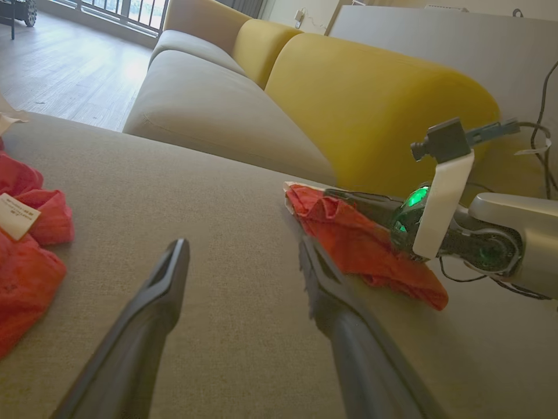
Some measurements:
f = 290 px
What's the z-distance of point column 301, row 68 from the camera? 1221 mm
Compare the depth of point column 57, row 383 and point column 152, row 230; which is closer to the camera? point column 57, row 383
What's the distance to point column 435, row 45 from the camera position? 1048 mm
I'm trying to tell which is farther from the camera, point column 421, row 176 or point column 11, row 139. point column 421, row 176
